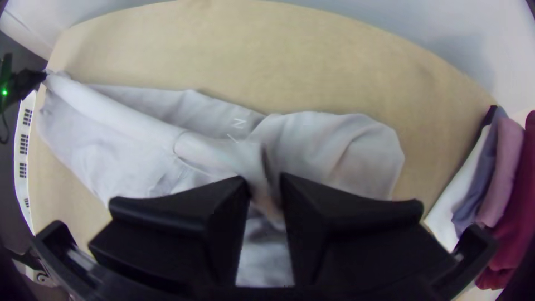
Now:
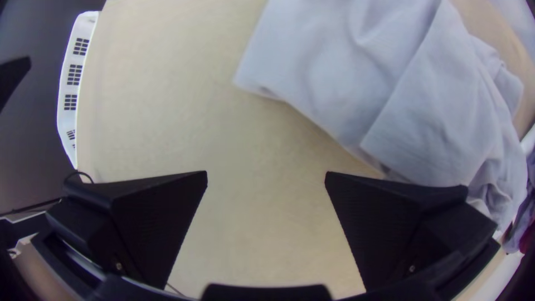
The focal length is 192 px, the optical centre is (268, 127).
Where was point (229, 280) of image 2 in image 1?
out of view
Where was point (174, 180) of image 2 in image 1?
on the gripper
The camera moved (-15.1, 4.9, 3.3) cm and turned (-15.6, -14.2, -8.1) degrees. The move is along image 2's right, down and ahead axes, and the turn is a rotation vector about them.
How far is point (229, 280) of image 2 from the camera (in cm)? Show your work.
In image 1: out of view, so can't triangulate
Depth by eye ≈ 22.7 cm
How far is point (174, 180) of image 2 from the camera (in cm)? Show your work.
In image 1: it moves with the camera, so can't triangulate
Depth by eye ≈ 6.9 cm
